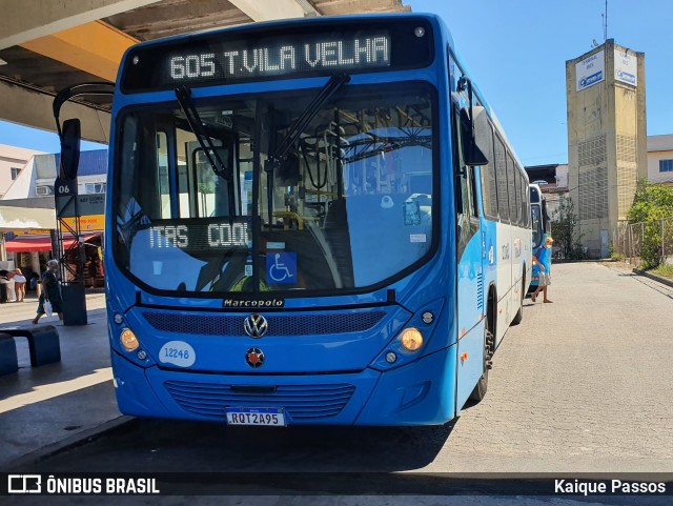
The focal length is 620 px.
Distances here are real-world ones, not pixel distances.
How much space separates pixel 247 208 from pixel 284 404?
1.48m

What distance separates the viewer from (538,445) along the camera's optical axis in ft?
17.5

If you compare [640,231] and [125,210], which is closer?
[125,210]

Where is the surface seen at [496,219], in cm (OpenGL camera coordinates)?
(197, 41, -758)

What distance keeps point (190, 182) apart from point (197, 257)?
0.63 metres

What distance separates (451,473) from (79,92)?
4971 mm

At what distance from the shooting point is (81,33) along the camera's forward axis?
10.0 meters

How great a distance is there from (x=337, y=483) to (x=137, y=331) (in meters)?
1.95

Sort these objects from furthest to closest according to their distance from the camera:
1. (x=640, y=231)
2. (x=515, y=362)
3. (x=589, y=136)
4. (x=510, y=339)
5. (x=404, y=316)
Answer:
(x=589, y=136), (x=640, y=231), (x=510, y=339), (x=515, y=362), (x=404, y=316)

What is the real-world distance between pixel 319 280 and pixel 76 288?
12.8m

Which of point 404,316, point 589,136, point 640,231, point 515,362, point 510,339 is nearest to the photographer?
point 404,316

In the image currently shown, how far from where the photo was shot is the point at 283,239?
4.62 meters

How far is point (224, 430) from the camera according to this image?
612 centimetres

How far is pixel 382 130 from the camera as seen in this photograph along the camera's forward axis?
4613 mm

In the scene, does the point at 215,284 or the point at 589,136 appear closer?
the point at 215,284

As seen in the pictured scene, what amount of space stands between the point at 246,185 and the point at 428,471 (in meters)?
2.62

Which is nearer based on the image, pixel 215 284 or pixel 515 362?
pixel 215 284

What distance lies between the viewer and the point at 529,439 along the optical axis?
5.49 meters

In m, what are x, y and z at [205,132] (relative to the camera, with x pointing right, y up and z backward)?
(-1.04, 0.96, -4.88)

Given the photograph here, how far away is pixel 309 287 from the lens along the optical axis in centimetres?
452

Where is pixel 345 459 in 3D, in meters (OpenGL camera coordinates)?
(0.07, -1.73, -5.16)

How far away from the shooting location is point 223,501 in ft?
14.2

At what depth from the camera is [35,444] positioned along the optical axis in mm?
5551
